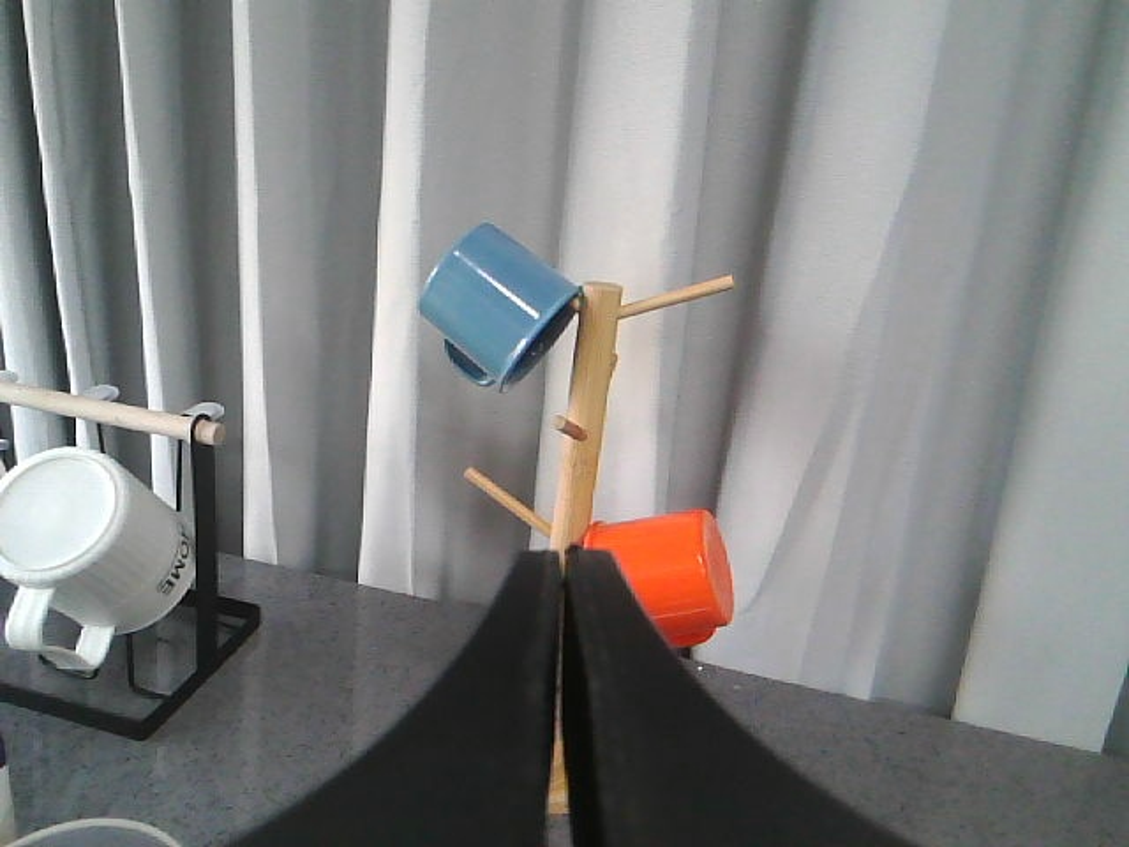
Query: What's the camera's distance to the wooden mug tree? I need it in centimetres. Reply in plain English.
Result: From where the picture was taken, the wooden mug tree is about 45.9 cm away.
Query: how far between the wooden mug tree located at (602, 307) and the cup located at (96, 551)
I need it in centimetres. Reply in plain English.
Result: The distance of the wooden mug tree located at (602, 307) from the cup located at (96, 551) is about 29.6 cm.
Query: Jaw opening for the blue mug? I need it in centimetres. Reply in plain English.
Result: The span of the blue mug from edge to edge is 7.3 cm.
